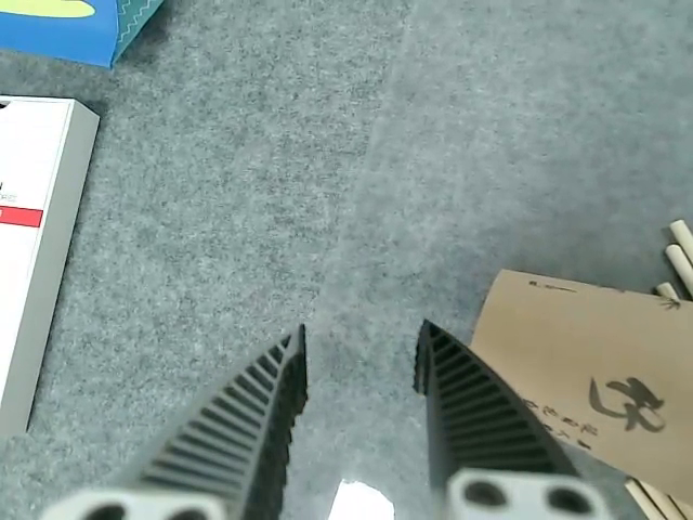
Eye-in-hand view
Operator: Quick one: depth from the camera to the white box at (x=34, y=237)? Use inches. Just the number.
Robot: 10.4
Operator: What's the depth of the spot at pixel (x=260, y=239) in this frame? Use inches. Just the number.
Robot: 10.1
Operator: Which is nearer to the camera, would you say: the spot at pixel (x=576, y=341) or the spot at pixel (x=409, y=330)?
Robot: spot at pixel (x=576, y=341)
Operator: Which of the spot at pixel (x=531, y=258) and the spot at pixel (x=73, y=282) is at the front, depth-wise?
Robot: spot at pixel (x=531, y=258)
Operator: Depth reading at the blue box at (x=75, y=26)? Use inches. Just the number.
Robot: 10.3
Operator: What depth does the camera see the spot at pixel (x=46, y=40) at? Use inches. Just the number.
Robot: 10.6
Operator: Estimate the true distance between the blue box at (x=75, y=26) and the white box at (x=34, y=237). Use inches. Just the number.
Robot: 4.5
